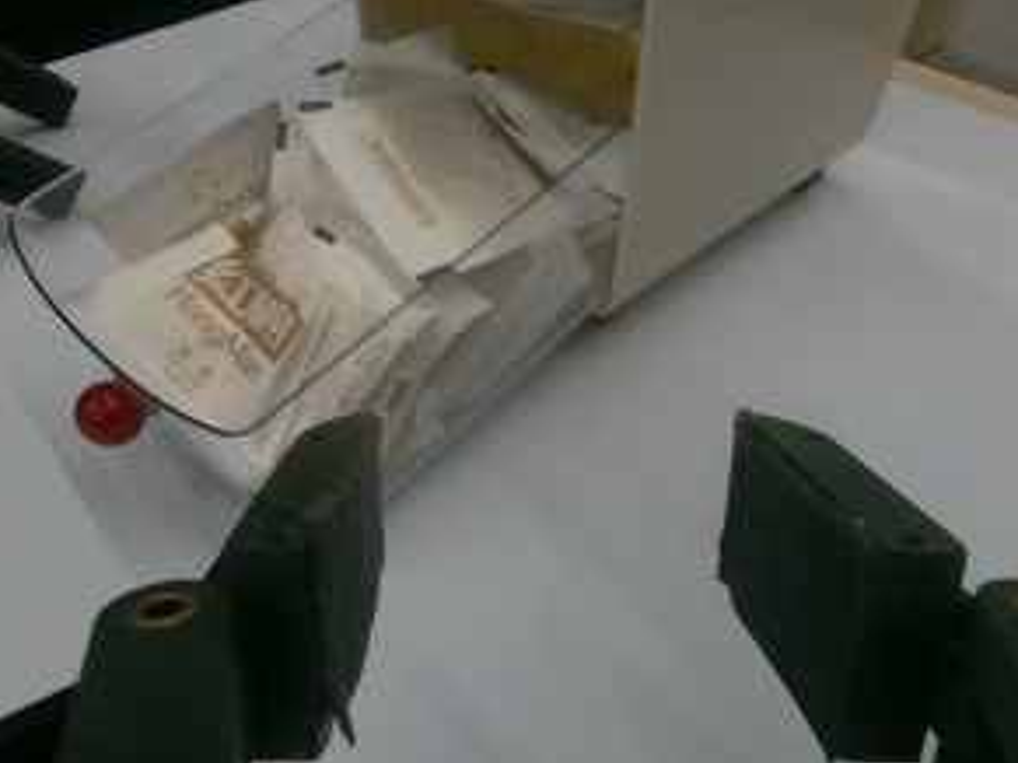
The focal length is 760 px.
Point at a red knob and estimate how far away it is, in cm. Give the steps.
Pixel: (110, 414)
Edge pixels: (82, 397), (138, 434)
Size in pixels = sqrt((138 - 82)**2 + (434 - 397)**2) = 67 px
Actual size ~ 1.6 cm
Distance from the camera = focal length * actual size / size in pixels = 760 * 1.6 / 67 = 18.1 cm
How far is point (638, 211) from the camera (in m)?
0.214
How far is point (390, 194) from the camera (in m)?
0.198
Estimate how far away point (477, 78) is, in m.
0.232
